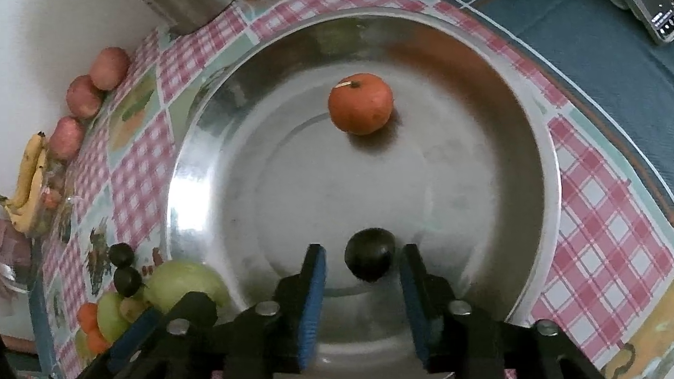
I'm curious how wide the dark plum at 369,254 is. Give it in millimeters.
~23mm

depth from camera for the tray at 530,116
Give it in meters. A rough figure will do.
~0.12m

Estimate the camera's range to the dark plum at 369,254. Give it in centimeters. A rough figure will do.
~13cm

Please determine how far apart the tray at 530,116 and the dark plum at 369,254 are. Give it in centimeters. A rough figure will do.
~10cm

